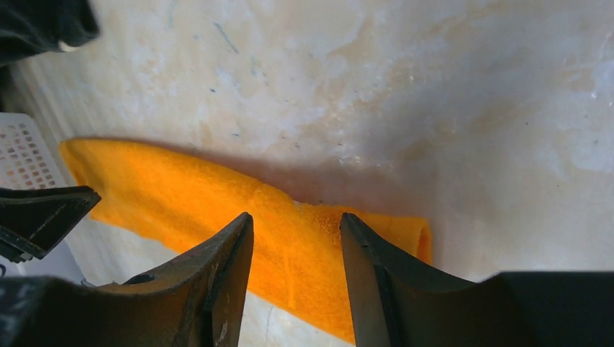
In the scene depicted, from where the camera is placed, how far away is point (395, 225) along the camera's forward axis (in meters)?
0.159

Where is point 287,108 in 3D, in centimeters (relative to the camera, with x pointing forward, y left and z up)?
(18.2, 1.2, 3.9)

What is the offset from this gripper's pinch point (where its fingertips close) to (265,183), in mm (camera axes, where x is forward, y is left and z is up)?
(69, 25, 15)

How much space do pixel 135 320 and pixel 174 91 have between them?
226 millimetres

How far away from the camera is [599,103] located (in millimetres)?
103

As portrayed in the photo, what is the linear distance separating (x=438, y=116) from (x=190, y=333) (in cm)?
12.2

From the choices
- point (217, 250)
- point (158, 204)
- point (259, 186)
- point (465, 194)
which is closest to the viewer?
point (217, 250)

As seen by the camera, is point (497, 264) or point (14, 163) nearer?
point (497, 264)

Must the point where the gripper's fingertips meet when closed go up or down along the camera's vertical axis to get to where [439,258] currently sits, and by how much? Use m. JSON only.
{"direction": "down", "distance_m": 0.022}

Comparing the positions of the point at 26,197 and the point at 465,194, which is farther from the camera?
the point at 26,197

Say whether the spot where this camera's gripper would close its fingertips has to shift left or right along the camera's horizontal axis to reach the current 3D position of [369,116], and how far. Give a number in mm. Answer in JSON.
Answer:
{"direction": "right", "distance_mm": 34}

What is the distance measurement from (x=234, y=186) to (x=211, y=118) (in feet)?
0.173

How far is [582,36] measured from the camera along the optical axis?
100 mm

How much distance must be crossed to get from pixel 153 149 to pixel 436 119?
244 millimetres

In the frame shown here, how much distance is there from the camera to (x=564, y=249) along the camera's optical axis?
0.411 feet

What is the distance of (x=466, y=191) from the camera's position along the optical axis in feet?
0.457

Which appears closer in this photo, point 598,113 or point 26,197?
point 598,113

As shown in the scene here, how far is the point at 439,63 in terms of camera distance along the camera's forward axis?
12.7 cm

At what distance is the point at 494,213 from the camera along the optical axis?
0.136m

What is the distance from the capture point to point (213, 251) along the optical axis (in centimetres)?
9.5

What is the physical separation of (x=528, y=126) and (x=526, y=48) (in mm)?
28

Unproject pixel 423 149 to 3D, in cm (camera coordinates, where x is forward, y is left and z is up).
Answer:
(14.4, -5.4, 1.2)

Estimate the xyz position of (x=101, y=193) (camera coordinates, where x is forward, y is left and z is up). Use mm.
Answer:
(398, 265, -23)

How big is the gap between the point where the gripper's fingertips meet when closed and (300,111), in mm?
63

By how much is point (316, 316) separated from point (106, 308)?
0.648ft

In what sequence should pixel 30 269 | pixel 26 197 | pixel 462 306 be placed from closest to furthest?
1. pixel 462 306
2. pixel 26 197
3. pixel 30 269

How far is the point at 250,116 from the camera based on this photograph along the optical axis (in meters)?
0.202
